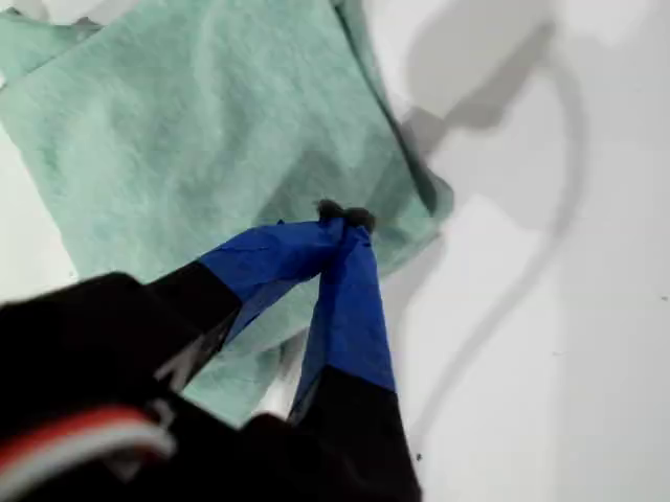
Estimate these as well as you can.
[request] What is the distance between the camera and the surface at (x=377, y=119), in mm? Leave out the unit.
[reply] 225
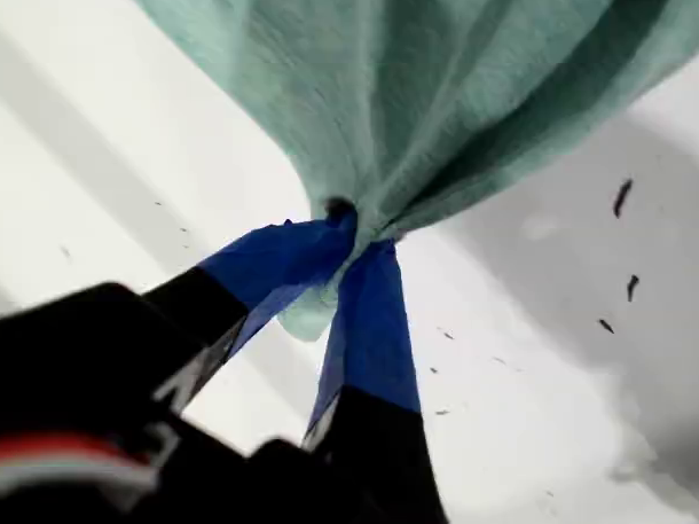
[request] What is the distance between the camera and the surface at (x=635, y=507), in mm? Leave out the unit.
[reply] 241
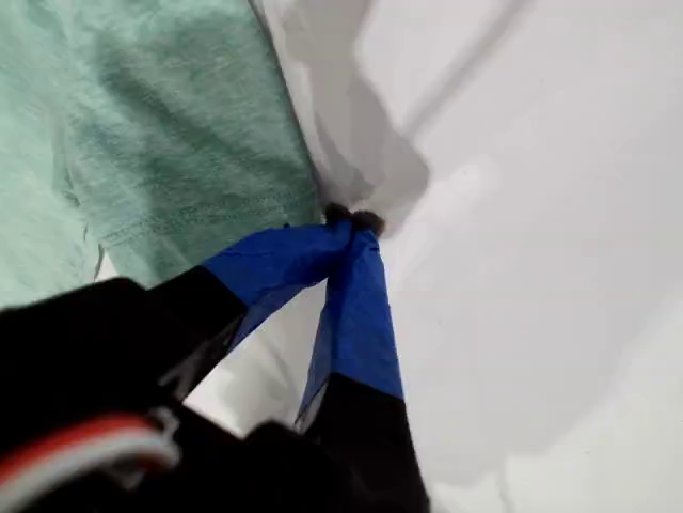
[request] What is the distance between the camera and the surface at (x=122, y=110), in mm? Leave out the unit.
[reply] 172
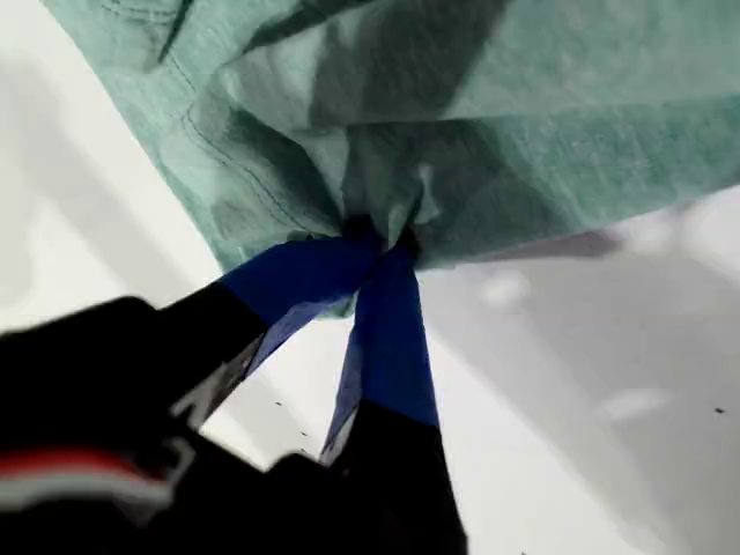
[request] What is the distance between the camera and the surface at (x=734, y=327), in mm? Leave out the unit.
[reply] 130
